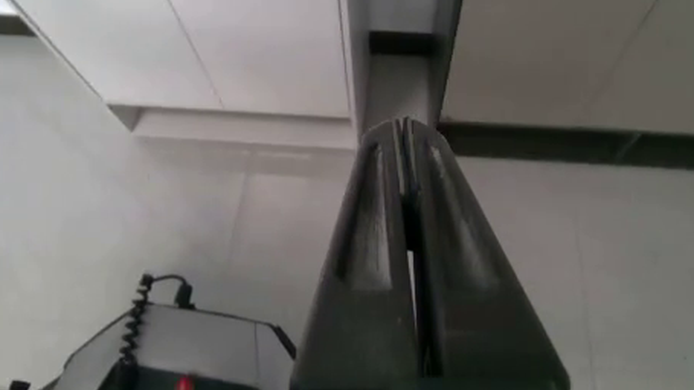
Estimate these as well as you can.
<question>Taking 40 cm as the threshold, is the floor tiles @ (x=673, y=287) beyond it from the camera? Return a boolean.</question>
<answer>True</answer>
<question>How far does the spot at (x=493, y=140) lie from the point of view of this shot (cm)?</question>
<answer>Depth: 107.3 cm.</answer>
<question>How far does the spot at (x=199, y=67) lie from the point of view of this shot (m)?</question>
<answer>0.954 m.</answer>
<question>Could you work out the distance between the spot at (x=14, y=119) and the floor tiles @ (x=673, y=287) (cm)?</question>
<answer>Just about 160.6 cm.</answer>
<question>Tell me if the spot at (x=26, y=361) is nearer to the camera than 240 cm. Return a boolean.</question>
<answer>True</answer>
